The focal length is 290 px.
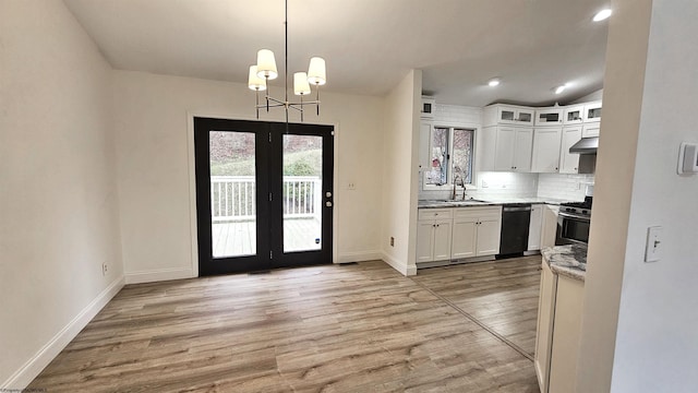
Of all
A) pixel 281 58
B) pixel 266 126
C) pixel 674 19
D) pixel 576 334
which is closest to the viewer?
pixel 674 19

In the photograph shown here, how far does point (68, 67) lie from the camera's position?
247 centimetres

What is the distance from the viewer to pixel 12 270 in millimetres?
1840

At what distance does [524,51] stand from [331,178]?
9.44 feet

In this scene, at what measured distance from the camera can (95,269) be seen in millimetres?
2863

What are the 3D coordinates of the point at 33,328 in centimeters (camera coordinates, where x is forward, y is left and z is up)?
(200, 216, -90)

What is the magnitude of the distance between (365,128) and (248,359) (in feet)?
10.9

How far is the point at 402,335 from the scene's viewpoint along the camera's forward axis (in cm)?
252

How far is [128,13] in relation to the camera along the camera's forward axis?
8.54 feet

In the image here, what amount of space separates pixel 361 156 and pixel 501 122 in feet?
8.16

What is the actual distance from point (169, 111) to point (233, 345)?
9.17 feet

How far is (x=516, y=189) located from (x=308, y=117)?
4111mm

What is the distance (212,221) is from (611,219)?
12.9 ft

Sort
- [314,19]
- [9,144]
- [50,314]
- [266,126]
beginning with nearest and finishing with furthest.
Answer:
[9,144]
[50,314]
[314,19]
[266,126]

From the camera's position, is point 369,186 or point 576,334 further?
point 369,186

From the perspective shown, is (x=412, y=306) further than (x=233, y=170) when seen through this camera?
No

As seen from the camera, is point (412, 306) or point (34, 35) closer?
point (34, 35)

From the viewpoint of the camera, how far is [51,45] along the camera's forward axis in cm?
226

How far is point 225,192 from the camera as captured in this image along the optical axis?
151 inches

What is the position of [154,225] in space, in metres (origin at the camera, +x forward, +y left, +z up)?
(3.59, 2.39, -0.35)

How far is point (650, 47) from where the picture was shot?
91 cm

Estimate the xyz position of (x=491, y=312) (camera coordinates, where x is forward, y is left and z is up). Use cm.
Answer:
(296, -144, -117)

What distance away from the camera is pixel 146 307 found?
2.97 m
